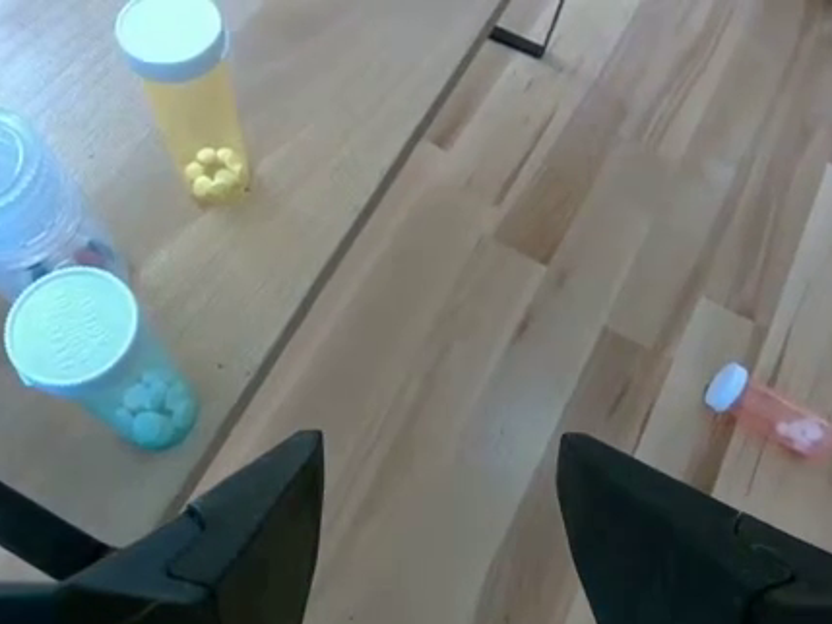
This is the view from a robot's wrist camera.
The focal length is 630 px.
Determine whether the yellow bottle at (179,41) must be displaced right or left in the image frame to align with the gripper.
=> right
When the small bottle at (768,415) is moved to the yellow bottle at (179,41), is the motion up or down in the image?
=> up
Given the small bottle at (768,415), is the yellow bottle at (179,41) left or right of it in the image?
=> left
